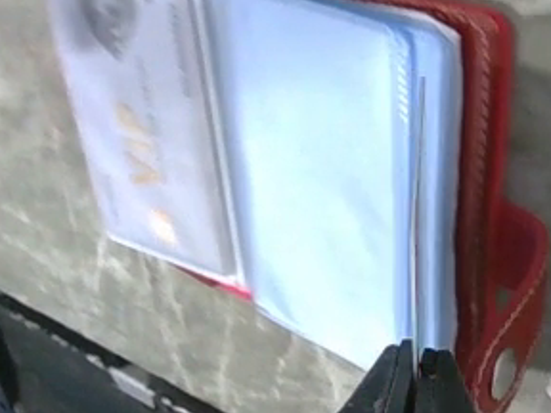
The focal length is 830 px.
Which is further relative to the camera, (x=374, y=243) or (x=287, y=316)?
(x=287, y=316)

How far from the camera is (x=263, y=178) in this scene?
0.725 feet

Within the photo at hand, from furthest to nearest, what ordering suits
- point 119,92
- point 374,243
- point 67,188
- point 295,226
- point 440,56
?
1. point 67,188
2. point 119,92
3. point 295,226
4. point 374,243
5. point 440,56

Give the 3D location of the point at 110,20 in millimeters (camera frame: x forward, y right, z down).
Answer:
(239, -42, -49)

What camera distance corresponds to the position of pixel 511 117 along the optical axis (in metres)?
0.165

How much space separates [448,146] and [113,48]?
0.113 meters

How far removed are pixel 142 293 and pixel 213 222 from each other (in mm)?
84

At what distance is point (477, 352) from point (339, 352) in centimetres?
6.4

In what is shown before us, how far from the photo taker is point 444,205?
0.568 feet

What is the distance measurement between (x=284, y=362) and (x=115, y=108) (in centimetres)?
9.3

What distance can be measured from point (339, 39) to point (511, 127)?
0.136ft

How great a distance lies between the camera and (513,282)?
17.5 centimetres

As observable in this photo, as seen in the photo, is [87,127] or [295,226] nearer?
[295,226]

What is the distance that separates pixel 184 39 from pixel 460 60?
8.5 cm

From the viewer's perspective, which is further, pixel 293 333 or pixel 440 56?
pixel 293 333

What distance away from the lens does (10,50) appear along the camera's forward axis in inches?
12.31

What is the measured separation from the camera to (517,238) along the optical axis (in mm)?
172

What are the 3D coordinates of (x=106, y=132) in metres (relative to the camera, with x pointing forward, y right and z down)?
(0.263, -0.048, -0.021)

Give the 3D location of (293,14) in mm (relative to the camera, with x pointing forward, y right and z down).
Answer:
(187, 5, -42)

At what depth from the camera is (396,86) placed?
6.74 inches

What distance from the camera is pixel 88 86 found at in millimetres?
258

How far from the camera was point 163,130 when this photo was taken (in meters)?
0.245

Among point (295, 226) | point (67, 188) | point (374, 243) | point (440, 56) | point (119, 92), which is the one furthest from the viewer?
point (67, 188)
